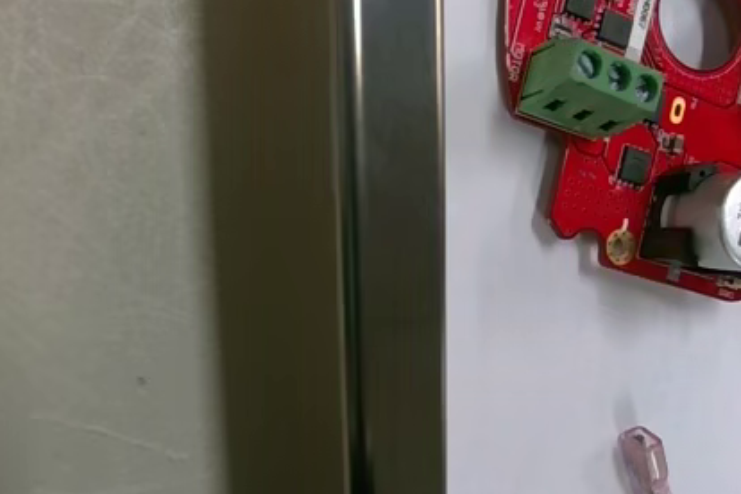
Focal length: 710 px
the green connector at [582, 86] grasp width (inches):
0.8
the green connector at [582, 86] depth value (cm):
10.0
